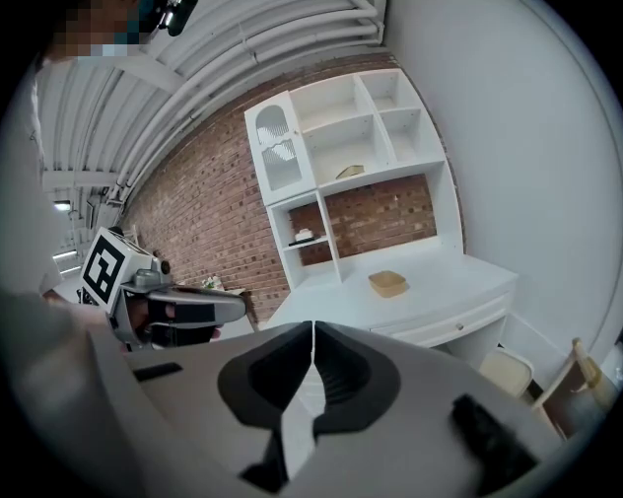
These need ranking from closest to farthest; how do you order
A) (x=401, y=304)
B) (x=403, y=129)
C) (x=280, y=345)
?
(x=280, y=345) → (x=401, y=304) → (x=403, y=129)

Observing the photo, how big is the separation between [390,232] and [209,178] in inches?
63.55

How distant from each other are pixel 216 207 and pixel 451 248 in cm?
180.5

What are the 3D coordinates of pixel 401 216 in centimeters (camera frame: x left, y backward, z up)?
(-62.3, -92.3, 22.5)

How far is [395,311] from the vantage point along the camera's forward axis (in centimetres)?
42.3

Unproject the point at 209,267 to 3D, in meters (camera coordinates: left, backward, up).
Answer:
(1.033, -1.340, -0.190)

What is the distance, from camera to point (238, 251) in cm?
123.1

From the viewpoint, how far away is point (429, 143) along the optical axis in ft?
1.905

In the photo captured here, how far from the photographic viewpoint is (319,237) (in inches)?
32.12

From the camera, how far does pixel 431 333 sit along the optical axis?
14.28 inches

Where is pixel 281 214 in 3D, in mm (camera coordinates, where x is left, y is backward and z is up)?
(183, -884, 210)

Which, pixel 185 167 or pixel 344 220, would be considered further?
pixel 185 167

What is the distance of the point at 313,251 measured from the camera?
1.077 meters

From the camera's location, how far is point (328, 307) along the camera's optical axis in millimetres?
571

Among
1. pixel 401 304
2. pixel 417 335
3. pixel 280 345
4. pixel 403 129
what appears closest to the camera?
pixel 280 345

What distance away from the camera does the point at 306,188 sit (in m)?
0.700

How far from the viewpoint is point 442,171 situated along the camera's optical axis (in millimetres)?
586

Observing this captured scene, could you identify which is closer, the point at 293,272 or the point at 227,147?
the point at 293,272

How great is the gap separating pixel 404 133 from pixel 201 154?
1.771 m

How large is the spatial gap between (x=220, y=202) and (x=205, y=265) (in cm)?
66.7

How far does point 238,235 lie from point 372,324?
1.188 m

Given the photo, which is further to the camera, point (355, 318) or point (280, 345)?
point (355, 318)

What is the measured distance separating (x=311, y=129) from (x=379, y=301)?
86.2 cm
